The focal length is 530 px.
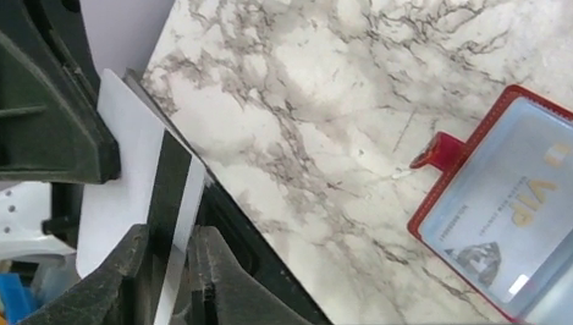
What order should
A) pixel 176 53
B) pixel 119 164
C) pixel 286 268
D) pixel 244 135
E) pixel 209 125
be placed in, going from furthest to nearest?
pixel 176 53 > pixel 209 125 > pixel 244 135 > pixel 286 268 > pixel 119 164

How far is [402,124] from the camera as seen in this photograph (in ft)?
1.213

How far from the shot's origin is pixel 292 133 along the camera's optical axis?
0.448m

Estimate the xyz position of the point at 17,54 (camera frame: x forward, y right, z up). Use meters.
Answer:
(0.160, -0.087, 0.035)

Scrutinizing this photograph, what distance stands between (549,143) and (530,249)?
54 millimetres

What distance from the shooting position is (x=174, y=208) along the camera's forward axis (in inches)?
5.26

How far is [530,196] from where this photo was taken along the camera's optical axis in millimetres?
289

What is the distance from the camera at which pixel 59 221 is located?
0.407 meters

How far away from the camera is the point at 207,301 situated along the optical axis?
3.55 inches

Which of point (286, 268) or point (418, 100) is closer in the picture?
point (418, 100)

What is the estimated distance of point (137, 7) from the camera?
2.205 feet

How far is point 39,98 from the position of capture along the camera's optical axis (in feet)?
0.537

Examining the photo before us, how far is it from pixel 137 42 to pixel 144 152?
60.2 centimetres

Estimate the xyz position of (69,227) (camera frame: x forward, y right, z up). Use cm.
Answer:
(40.7, -17.6, -5.3)

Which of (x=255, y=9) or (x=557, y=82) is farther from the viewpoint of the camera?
(x=255, y=9)

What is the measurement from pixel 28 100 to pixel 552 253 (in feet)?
0.815

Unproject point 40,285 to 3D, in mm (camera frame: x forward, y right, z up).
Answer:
(818, -405, -203)

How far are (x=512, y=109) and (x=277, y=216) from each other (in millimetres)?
200

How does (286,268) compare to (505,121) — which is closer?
(505,121)

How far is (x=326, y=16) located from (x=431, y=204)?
188 mm

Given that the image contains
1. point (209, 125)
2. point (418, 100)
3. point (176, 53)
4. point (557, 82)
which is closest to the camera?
point (557, 82)

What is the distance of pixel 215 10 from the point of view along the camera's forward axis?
56.9 centimetres

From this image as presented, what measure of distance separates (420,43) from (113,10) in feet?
1.438
